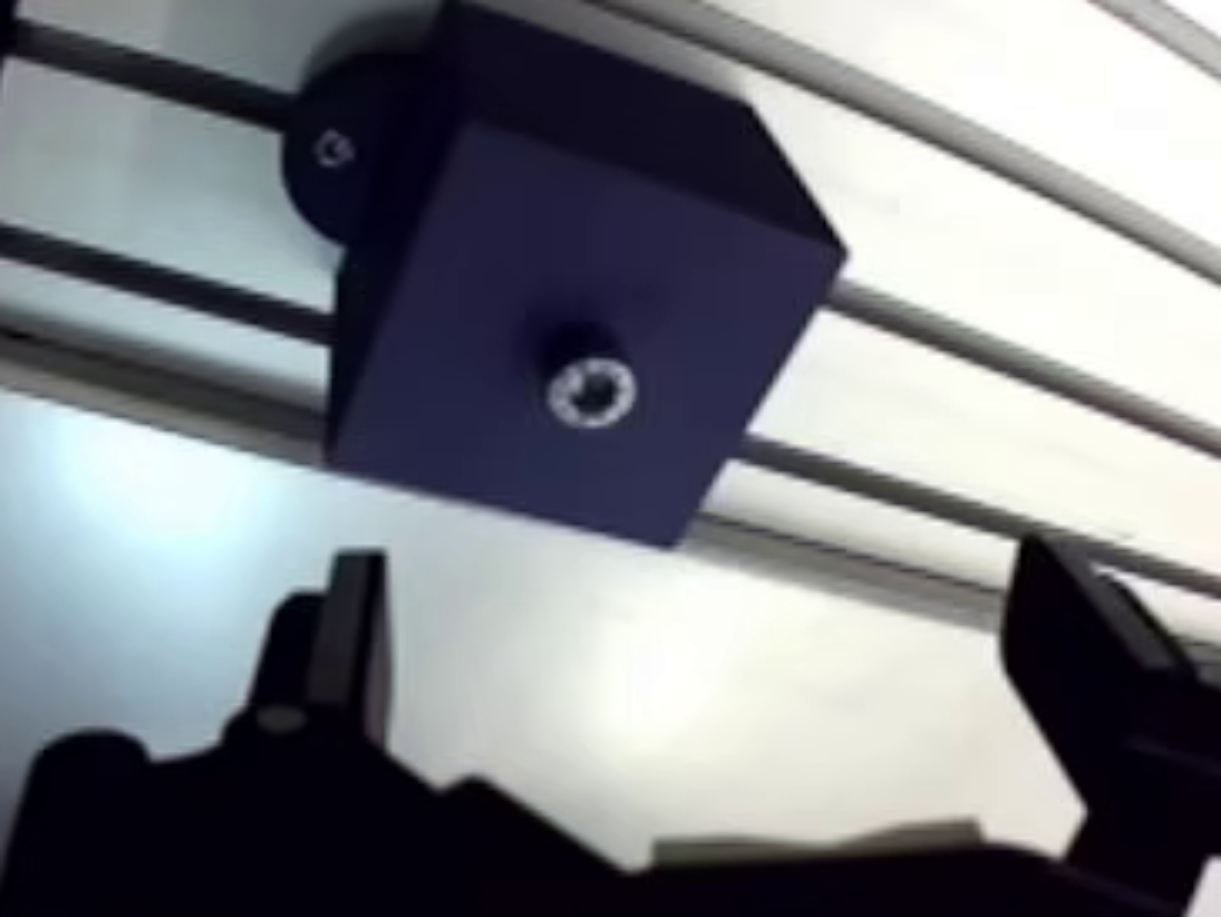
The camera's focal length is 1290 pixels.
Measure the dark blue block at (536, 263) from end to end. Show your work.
Physical size ≈ 9.6 cm
Edge pixels: (452, 498), (612, 54)
Size in the image = sqrt((612 - 452)^2 + (498 - 54)^2) = 472 px
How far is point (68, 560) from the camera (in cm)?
32.6
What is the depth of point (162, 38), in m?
0.258
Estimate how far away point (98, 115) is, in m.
0.267
